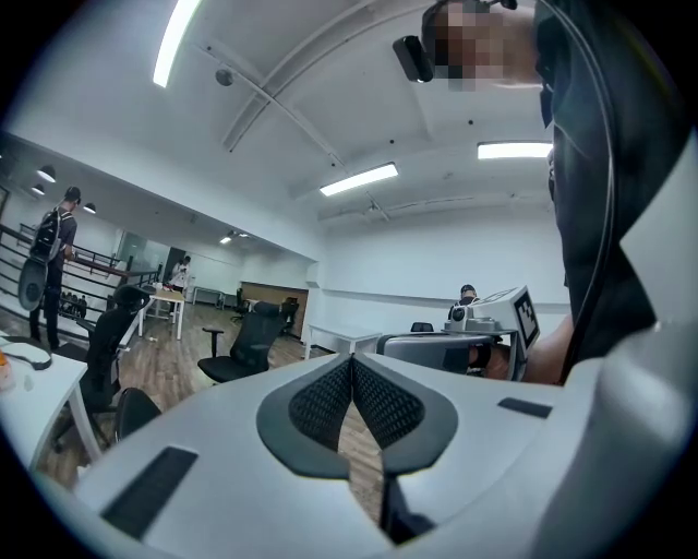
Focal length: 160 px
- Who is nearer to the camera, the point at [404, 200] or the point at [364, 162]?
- The point at [364, 162] is closer.
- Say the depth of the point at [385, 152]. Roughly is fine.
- Roughly 2.0 meters.
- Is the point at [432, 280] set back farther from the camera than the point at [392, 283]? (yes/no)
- no
